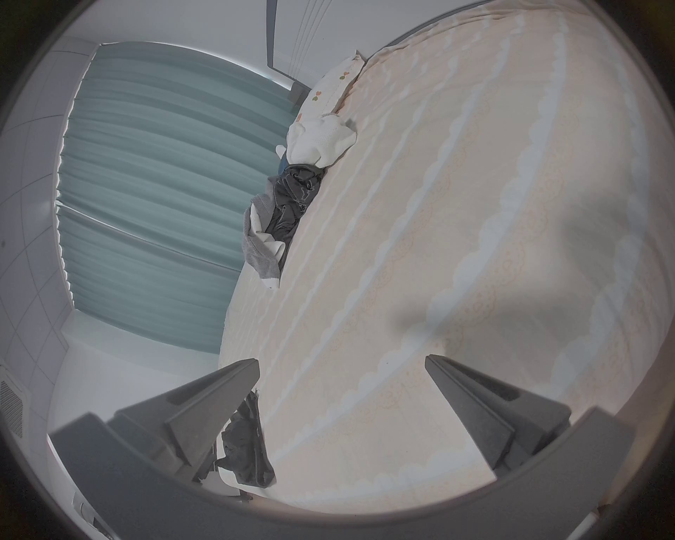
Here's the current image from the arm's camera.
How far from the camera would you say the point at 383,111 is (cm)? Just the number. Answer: 25.0
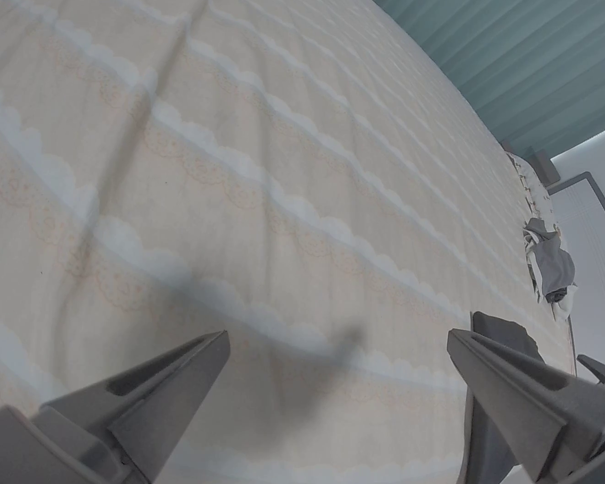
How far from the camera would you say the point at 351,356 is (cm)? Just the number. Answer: 14.3
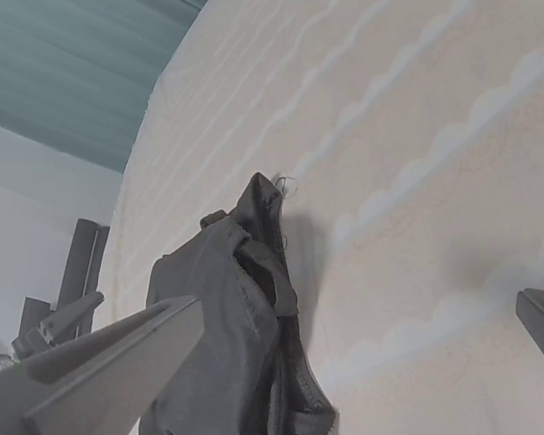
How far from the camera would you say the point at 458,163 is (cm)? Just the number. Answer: 14.9
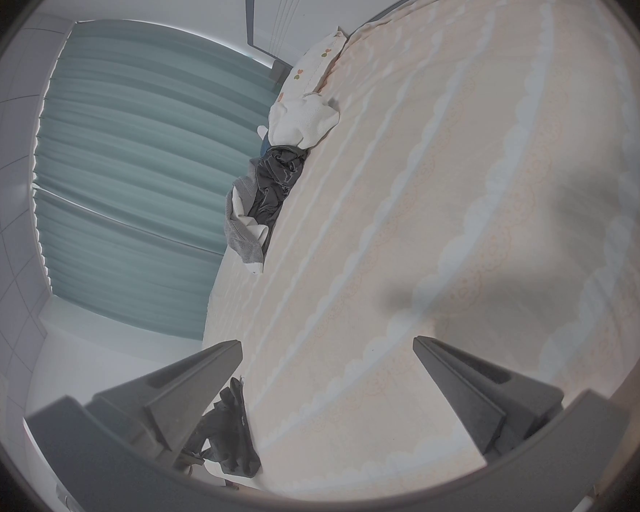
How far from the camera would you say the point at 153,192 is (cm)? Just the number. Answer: 125.2
